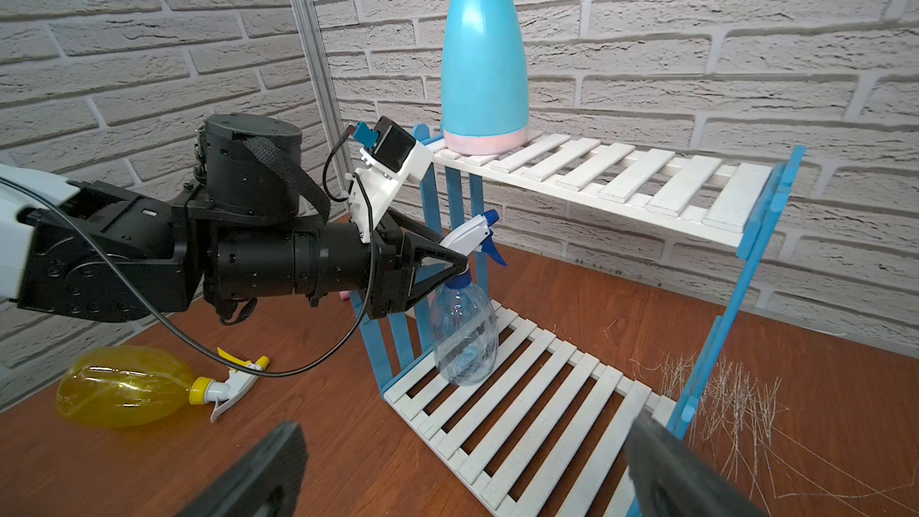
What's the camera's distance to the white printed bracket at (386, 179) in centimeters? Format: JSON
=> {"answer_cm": 28.4}
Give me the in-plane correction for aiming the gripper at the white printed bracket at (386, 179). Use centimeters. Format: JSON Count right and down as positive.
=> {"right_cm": -7.1, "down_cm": -0.7}
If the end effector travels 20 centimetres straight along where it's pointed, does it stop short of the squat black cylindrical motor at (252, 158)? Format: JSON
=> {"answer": false}
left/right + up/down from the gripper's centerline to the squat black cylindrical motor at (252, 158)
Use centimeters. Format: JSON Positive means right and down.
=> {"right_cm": -14.2, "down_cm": -3.6}
